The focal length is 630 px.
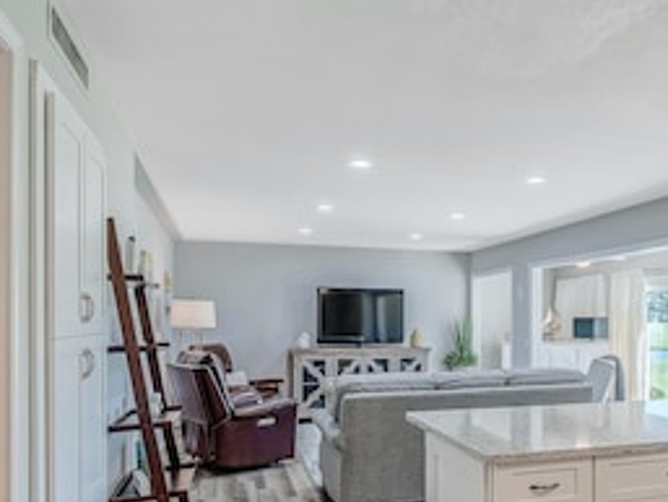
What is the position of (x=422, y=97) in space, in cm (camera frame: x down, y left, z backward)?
(-75, -48, -322)

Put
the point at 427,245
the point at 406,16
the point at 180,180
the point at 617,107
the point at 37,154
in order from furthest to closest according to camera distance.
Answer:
the point at 427,245
the point at 180,180
the point at 617,107
the point at 406,16
the point at 37,154

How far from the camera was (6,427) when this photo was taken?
1732mm

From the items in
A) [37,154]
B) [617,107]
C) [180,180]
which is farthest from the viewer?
[180,180]

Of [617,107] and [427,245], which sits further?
[427,245]

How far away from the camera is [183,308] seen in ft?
22.6

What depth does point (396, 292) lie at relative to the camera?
30.6ft

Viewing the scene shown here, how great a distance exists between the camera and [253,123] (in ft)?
12.5

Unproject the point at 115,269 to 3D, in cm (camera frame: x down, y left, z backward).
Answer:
(10, 91, -298)

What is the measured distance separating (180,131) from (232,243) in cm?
524

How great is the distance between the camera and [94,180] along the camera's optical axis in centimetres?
276

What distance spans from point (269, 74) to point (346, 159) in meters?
1.49

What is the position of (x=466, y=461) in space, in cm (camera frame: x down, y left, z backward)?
(77, -50, -218)

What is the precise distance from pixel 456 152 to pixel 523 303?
4443 mm

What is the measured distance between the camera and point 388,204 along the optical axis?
605 cm

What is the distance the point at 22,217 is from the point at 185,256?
24.1 feet

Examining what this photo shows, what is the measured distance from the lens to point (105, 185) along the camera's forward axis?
9.88 feet

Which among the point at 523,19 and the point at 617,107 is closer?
the point at 523,19

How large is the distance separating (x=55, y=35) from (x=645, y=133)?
9.74 ft

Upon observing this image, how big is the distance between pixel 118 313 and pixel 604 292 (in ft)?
21.6

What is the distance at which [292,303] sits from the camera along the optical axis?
9216 mm

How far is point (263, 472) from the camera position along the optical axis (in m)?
5.56

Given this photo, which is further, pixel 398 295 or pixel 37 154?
pixel 398 295
